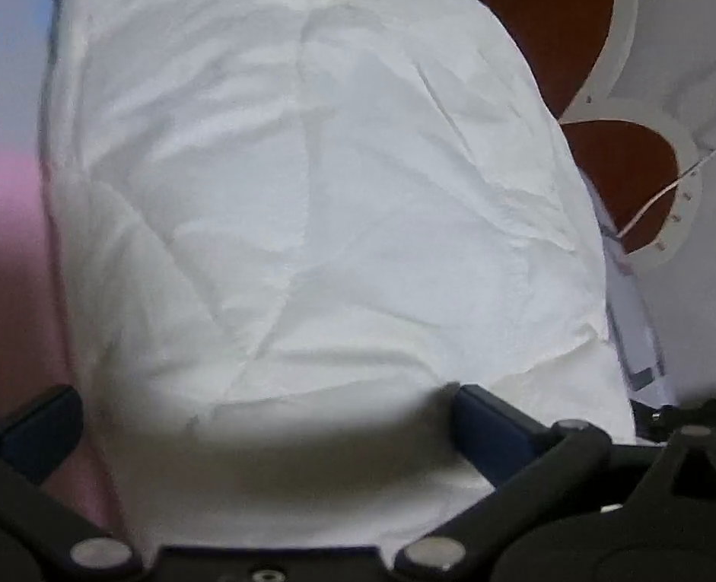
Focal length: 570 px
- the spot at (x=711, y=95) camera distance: 0.997 m
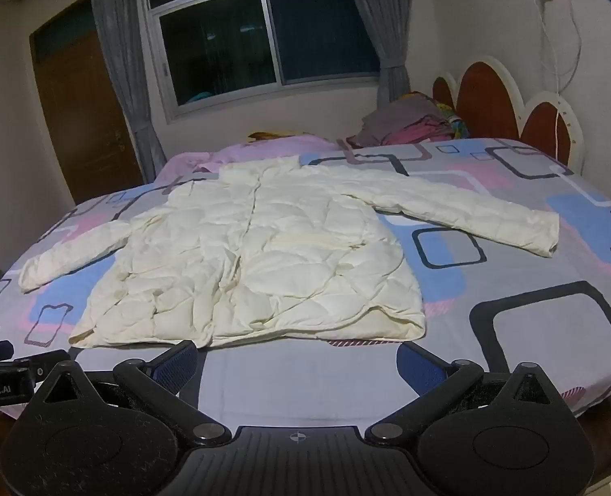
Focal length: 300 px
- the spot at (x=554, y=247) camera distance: 0.378 m
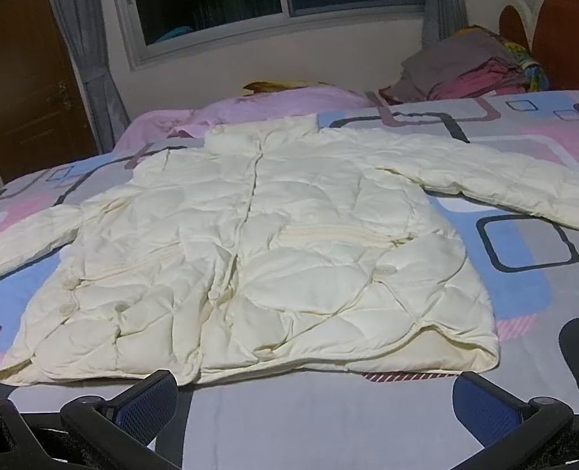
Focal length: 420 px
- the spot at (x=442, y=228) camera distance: 0.409 m
